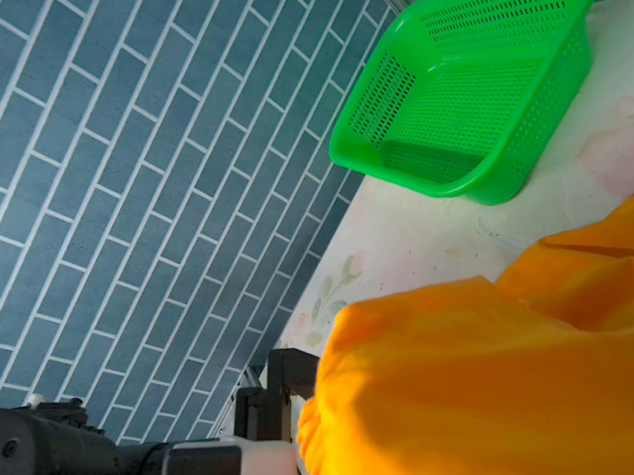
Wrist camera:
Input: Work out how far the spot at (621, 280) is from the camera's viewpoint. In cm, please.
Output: about 25.9 cm
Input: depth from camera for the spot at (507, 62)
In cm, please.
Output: about 53.5 cm
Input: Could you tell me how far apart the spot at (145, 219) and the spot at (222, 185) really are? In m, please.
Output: about 0.136 m
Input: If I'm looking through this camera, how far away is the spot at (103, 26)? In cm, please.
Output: about 58.7 cm
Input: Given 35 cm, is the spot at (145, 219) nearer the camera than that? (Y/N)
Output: N
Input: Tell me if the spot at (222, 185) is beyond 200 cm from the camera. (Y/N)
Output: N
